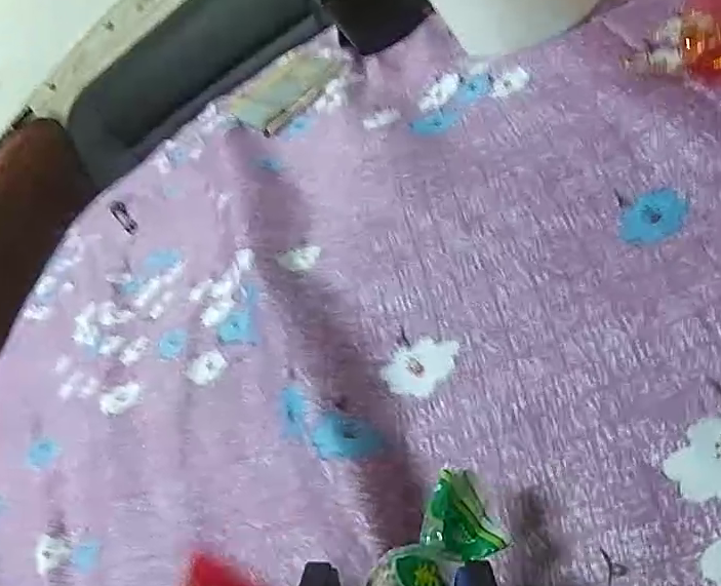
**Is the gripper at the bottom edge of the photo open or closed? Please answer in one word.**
Open

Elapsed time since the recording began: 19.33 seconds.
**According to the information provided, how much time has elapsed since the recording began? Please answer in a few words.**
19.33 seconds

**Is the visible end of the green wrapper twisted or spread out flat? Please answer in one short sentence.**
The visible end of the green wrapper is twisted.

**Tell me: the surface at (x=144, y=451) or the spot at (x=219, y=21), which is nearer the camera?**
Pretty sure it's the surface at (x=144, y=451).

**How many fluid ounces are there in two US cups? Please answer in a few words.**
16 US fluid ounces

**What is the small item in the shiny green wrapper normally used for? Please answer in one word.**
Eating

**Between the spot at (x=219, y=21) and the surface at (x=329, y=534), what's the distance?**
Best guess: 144.0 cm.

